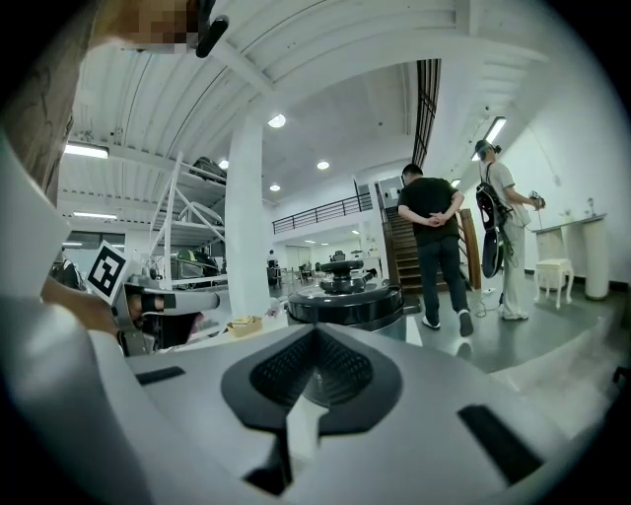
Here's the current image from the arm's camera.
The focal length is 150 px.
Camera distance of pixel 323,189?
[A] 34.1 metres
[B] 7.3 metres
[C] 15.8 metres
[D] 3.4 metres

[B]

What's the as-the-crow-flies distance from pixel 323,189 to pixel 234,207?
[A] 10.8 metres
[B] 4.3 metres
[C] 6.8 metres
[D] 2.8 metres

[C]

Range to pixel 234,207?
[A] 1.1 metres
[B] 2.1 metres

[A]

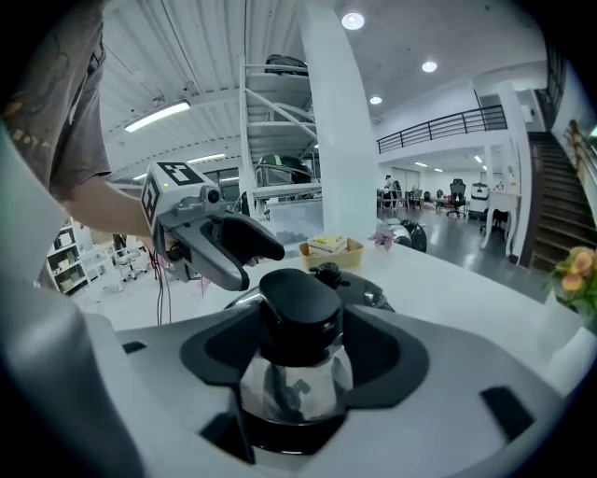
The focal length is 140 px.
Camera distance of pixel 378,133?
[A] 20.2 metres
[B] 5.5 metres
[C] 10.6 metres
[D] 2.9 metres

[B]

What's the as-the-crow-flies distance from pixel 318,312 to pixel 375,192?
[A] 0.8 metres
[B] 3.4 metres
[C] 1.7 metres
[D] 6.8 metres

[A]

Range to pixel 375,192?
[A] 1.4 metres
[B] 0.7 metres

[B]

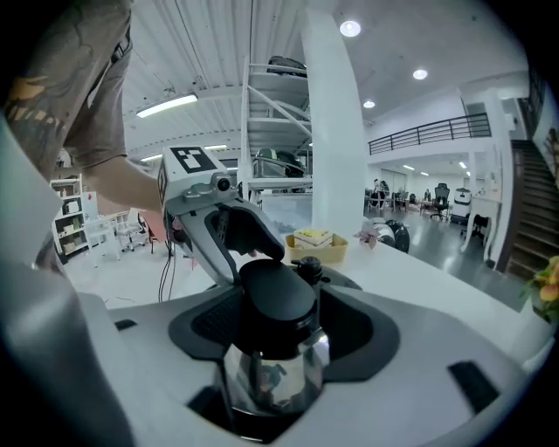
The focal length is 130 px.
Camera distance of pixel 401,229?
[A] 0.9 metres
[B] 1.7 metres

[A]

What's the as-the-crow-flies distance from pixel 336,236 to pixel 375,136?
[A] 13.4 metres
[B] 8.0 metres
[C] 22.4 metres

[B]

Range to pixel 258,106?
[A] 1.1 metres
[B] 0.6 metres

[A]

